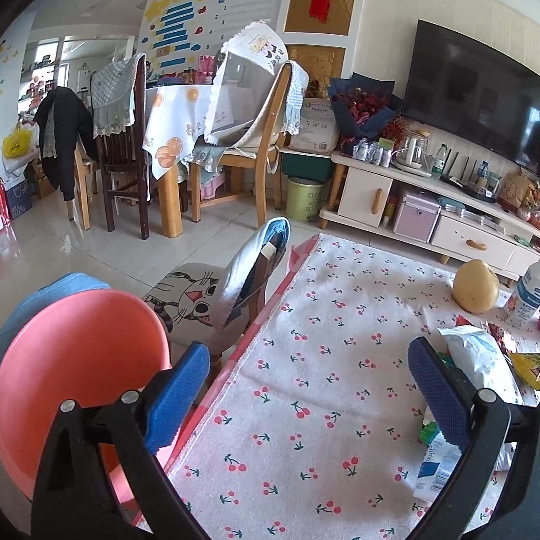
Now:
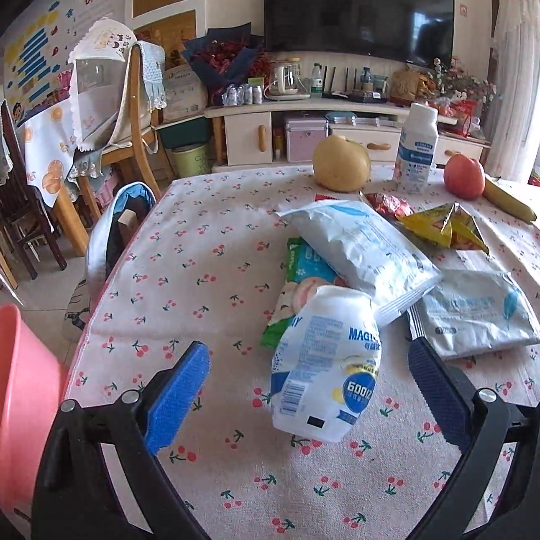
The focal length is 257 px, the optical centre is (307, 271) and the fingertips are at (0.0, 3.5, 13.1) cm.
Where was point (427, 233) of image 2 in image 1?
[524, 374]
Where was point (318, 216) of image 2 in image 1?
[469, 345]
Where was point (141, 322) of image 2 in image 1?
[303, 385]
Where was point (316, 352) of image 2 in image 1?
[457, 453]
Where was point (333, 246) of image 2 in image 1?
[476, 376]
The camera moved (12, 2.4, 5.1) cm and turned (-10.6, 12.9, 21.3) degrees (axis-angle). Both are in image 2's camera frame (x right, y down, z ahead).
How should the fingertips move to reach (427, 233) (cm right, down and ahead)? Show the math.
Match in image 1: (524, 374)
Lens distortion: too large to triangulate
Depth ≈ 22.4 cm
Right of the camera ≈ 11.4 cm
Down from the camera ≈ -3.6 cm
From the fingertips = (right, down, depth) - fingertips = (11.4, -3.6, 22.4) - (0.0, 3.5, 13.1) = (11.4, -7.1, 9.3) cm
Between the fingers? no
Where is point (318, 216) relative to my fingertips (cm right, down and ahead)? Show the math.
Match in image 1: (469, 345)
Lens distortion: too large to triangulate
Depth ≈ 21.9 cm
Right of the camera = (x - centre x) * depth / focal length = (318 - 307) * 21.9 / 257 = 0.9 cm
Down from the camera = (y - centre y) * depth / focal length = (216 - 271) * 21.9 / 257 = -4.7 cm
From the fingertips = (right, down, depth) - fingertips = (0.9, -4.7, 21.9) - (0.0, 3.5, 13.1) = (0.9, -8.2, 8.8) cm
Between the fingers? no
